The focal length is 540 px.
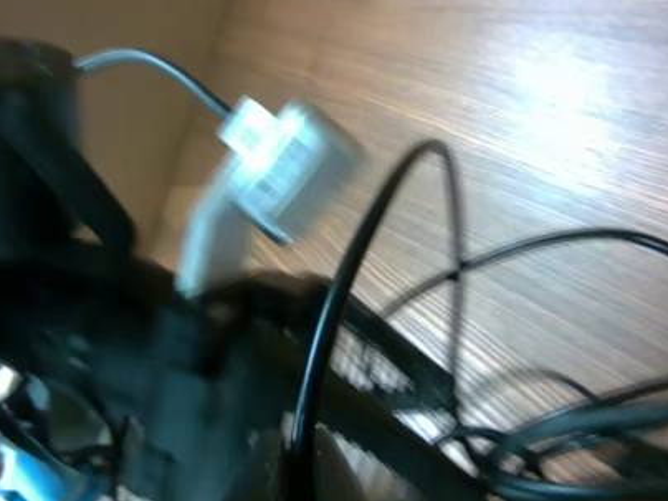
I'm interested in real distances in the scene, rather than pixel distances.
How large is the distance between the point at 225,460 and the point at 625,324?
11.92 inches

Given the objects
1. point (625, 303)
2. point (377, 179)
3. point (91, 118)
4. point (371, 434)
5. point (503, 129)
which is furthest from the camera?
point (91, 118)

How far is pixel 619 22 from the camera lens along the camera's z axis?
0.376 metres

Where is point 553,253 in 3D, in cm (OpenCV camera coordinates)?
(15.5, 0.3, 39.0)

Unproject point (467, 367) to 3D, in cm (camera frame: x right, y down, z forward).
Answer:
(10.4, 9.3, 42.8)

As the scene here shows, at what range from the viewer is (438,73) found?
0.482 metres

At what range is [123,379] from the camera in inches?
6.69

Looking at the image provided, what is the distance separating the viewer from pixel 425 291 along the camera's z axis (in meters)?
0.464

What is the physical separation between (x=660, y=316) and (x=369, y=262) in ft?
0.807

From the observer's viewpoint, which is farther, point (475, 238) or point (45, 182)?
point (475, 238)

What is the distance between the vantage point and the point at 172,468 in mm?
143

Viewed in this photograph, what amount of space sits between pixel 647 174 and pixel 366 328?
0.232 meters

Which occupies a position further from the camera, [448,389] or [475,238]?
[475,238]

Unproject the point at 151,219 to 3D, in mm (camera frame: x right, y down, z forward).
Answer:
(-298, -51, 857)

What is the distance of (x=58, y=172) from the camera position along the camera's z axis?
0.165 m

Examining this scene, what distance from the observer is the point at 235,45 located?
750 mm

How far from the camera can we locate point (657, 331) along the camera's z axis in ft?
1.106

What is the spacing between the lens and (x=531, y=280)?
39.9cm

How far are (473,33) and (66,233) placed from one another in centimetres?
39.1

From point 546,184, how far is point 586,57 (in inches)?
3.63

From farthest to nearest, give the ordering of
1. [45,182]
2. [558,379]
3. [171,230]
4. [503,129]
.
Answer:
[171,230] → [503,129] → [558,379] → [45,182]

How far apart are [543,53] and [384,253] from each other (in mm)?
208
